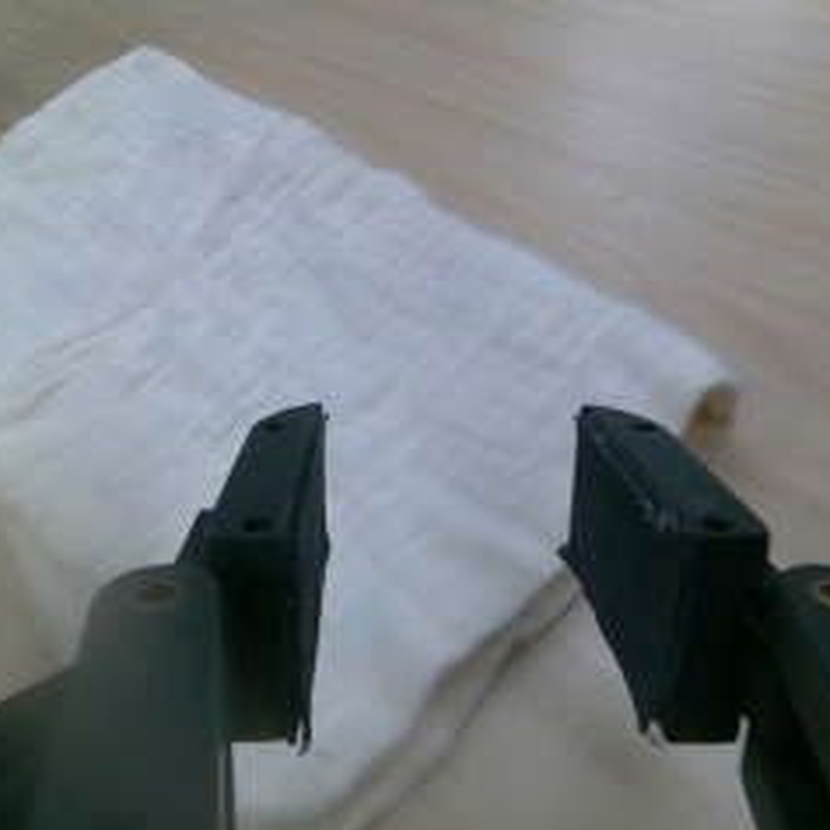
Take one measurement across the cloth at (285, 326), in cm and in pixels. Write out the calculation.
Real size: about 14.8 cm
Edges: (40, 572), (419, 193)
Apparent size = sqrt((419 - 40)^2 + (572 - 193)^2) = 536 px
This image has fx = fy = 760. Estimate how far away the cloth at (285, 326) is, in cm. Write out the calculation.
Depth = focal length * real size / apparent size = 760 * 14.8 / 536 = 21.0 cm
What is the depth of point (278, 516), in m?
0.076
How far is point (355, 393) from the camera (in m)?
0.190
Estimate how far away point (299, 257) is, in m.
0.226
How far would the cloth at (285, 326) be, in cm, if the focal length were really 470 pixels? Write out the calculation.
Depth = focal length * real size / apparent size = 470 * 14.8 / 536 = 13.0 cm
